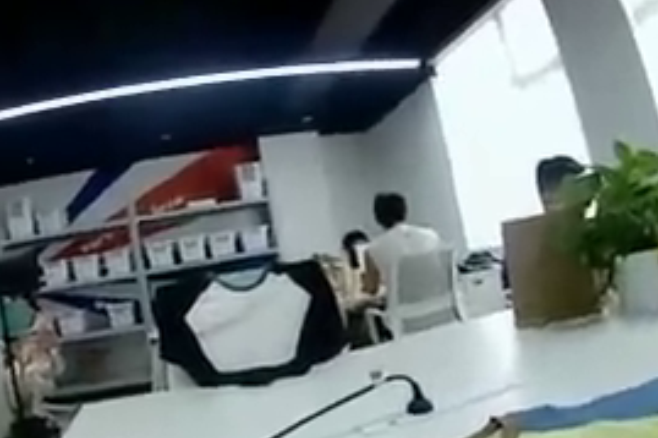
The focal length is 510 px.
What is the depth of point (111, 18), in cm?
300.4
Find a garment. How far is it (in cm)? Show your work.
Location: (226, 334)
Endpoints: (159, 338), (341, 315)
Size in the image = √((341 − 159)² + (338 − 315)²) = 183 px
Real size ≈ 47.2 cm
Distance from the camera = focal length × real size / size in the image = 510 × 47.2 / 183 = 131.5 cm
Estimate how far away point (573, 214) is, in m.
1.00
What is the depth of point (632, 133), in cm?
236.5
